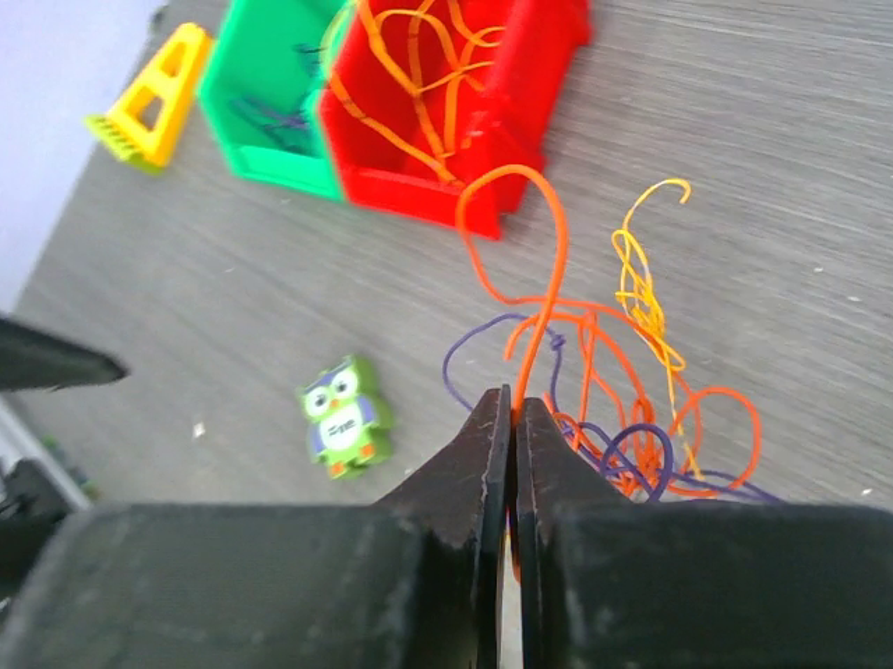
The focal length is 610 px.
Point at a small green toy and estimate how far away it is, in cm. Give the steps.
Location: (346, 411)
Edge pixels: (325, 372), (365, 469)
Apparent size = sqrt((365 - 325)^2 + (469 - 372)^2) = 105 px
True size: about 7.0 cm
Distance = focal length * true size / apparent size = 610 * 7.0 / 105 = 40.7 cm
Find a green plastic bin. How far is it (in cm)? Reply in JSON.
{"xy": [261, 84], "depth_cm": 44.1}
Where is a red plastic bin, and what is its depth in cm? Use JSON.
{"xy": [392, 184], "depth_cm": 36.8}
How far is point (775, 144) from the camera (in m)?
0.32
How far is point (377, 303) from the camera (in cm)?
41.2
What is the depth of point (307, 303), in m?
0.44
